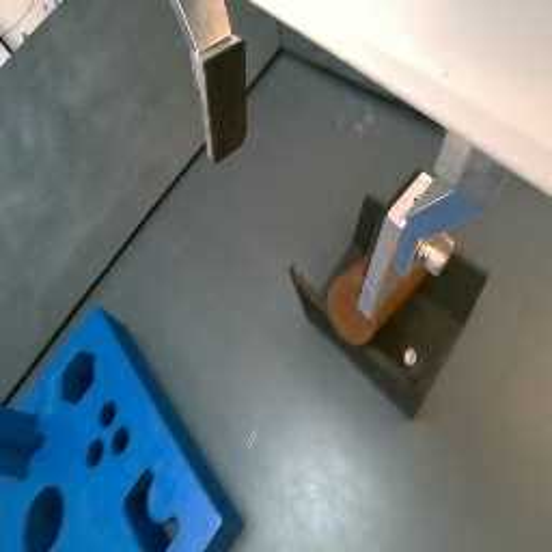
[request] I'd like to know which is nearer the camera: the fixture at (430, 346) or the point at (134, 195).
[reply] The fixture at (430, 346)
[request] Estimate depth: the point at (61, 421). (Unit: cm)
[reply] 32.7 cm
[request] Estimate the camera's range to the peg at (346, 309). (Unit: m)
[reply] 0.249 m
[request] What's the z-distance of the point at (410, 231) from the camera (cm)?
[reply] 10.0 cm
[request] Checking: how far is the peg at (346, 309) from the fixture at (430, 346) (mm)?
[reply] 98 mm
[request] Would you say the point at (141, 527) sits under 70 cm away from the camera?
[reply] Yes
